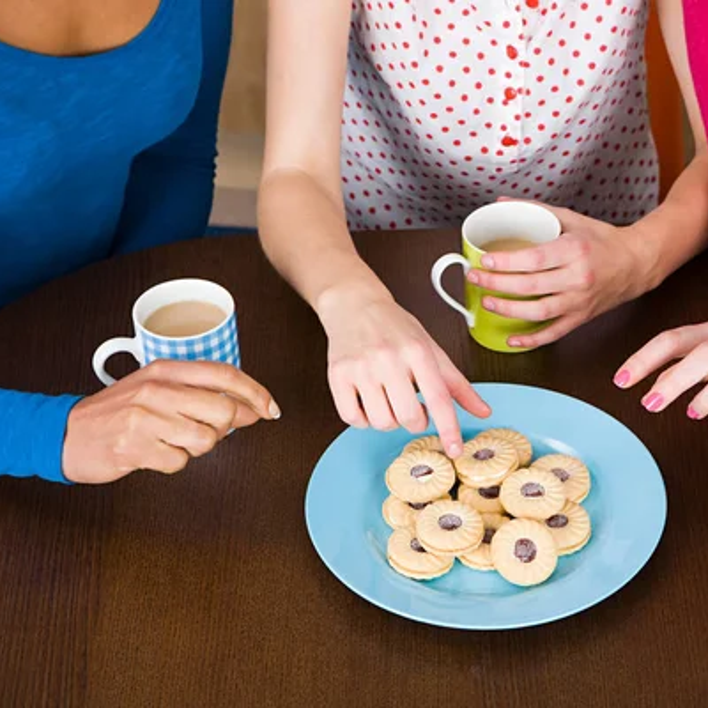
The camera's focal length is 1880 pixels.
If I set the blue plate @ (464, 586) beside the green mug @ (471, 257), which one is bigger?
The blue plate
Report the depth value at the blue plate @ (464, 586).
Around 1.27 meters
Not the pixel distance, the real one: how far is the blue plate @ (464, 586) from the white mug with blue checks @ (176, 344)?
Around 0.28 meters
Compute the real length of the white mug with blue checks @ (176, 344).
Around 0.10 meters
